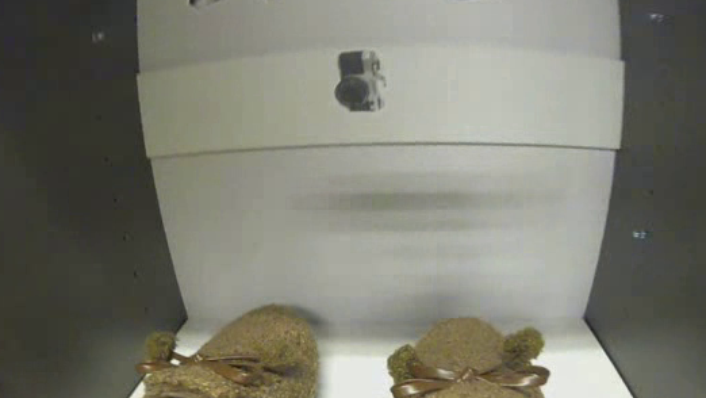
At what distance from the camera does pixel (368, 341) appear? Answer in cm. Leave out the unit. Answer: 32.8
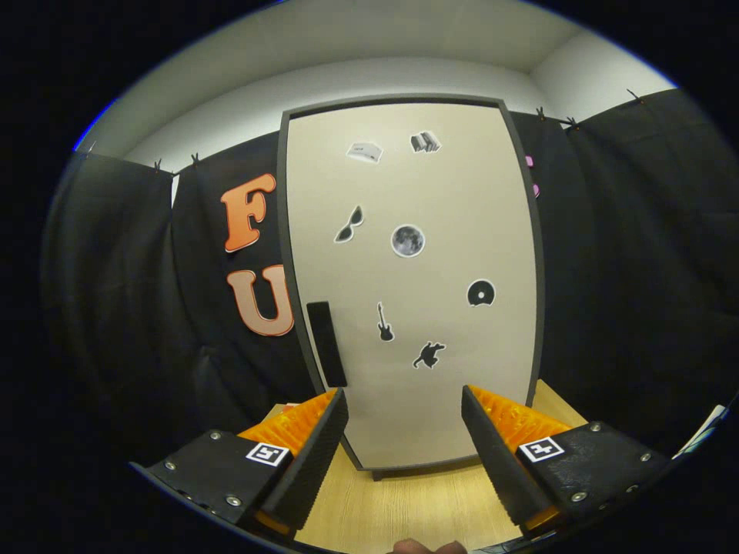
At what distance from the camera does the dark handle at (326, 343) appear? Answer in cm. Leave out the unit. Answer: 32.8
